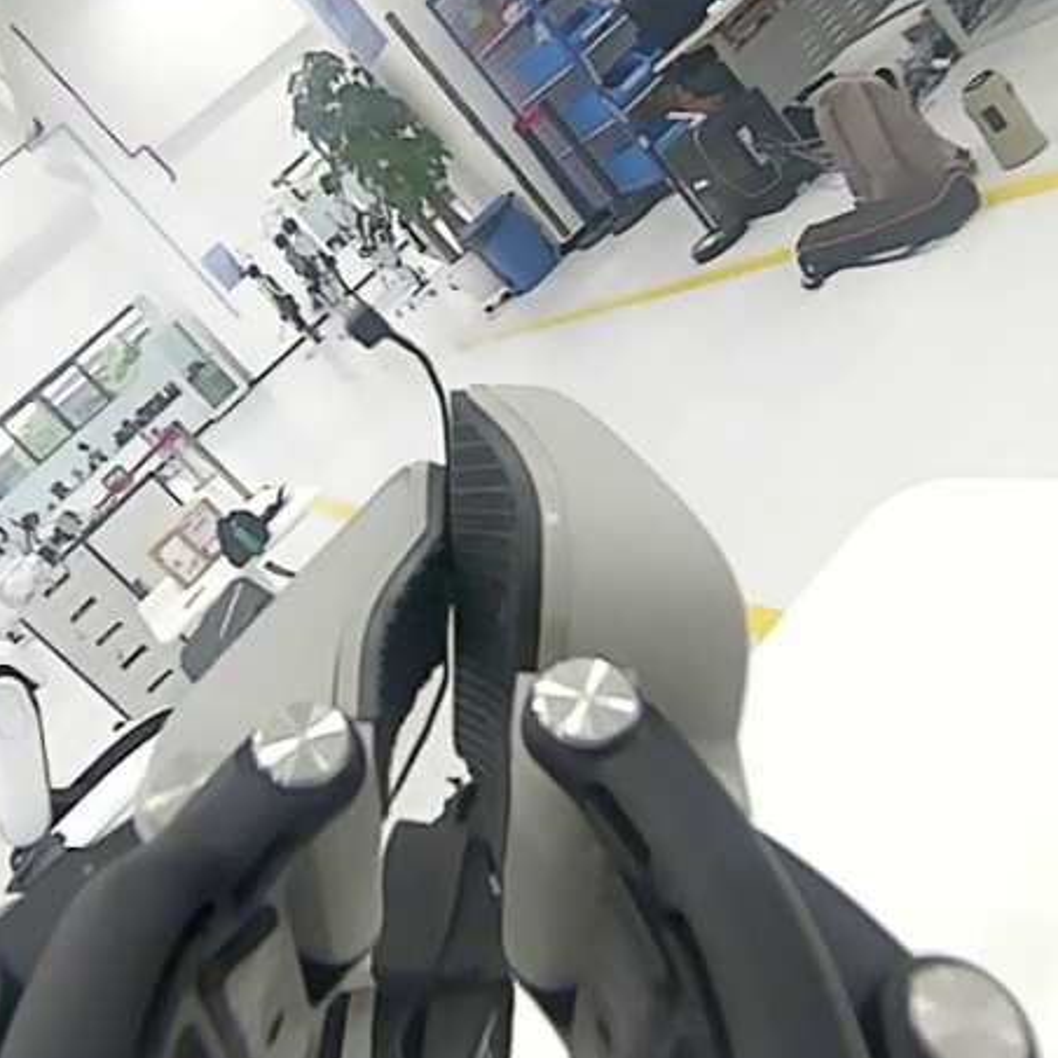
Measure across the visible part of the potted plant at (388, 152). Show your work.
Real size ~ 121.7 cm
Opposite edges: (296, 70), (457, 213)
Size in the image = sqrt((457 - 296)**2 + (213 - 70)**2) = 215 px
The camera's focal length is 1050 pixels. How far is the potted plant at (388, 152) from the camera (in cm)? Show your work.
Distance from the camera = focal length * real size / size in the image = 1050 * 121.7 / 215 = 594.3 cm
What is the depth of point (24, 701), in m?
3.002
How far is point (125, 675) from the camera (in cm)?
361.6
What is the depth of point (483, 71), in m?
5.159
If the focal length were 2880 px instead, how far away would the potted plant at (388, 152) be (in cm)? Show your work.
Distance from the camera = focal length * real size / size in the image = 2880 * 121.7 / 215 = 1630.2 cm
